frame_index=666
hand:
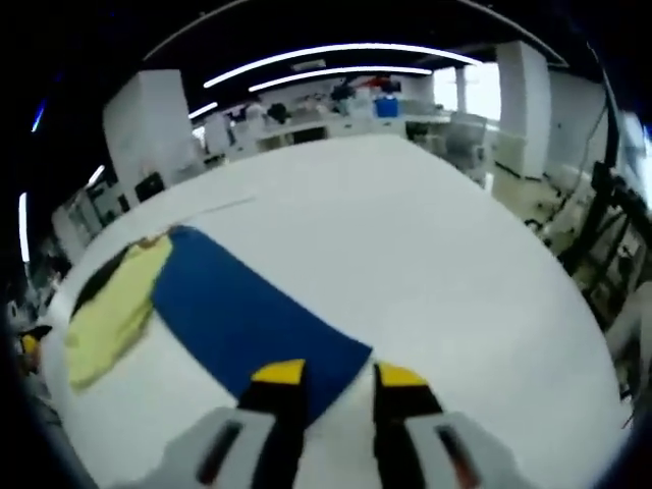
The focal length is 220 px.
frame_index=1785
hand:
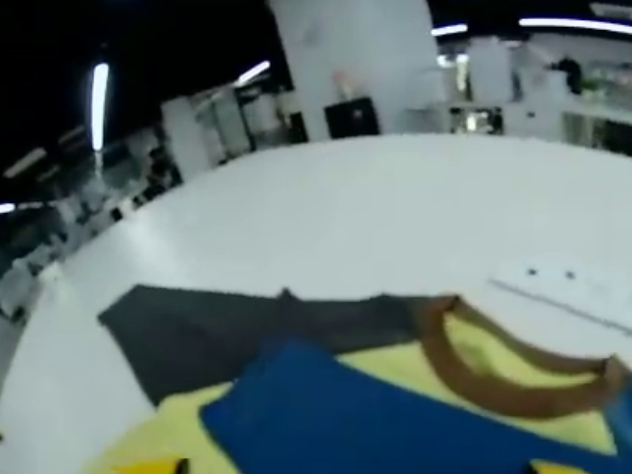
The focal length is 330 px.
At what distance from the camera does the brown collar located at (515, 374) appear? 0.148 meters.
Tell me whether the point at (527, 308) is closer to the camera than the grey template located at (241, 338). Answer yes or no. Yes.
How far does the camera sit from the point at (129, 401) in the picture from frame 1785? 0.229 meters.
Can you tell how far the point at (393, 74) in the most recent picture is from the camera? 2.464 meters.
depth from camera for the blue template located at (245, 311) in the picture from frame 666 0.182 meters.
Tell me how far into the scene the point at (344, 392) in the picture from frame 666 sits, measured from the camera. 0.122 meters.
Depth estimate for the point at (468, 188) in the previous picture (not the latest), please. 0.323 meters.
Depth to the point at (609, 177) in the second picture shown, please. 0.389 meters.
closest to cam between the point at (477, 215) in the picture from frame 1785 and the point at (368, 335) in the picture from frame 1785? The point at (368, 335) in the picture from frame 1785.
